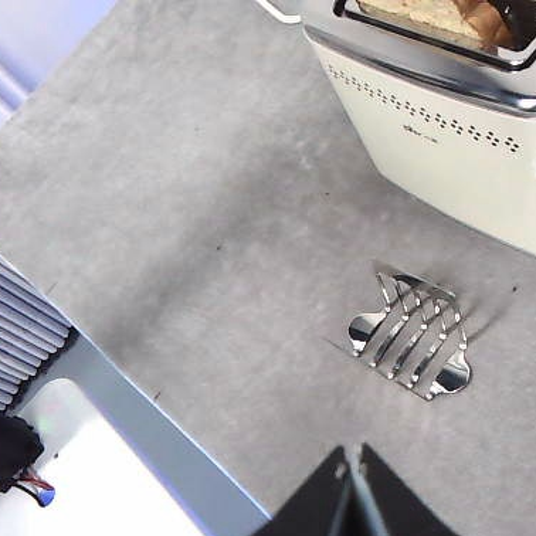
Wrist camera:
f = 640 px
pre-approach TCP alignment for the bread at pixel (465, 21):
right by 62 mm, then up by 107 mm
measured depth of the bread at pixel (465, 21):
357 mm
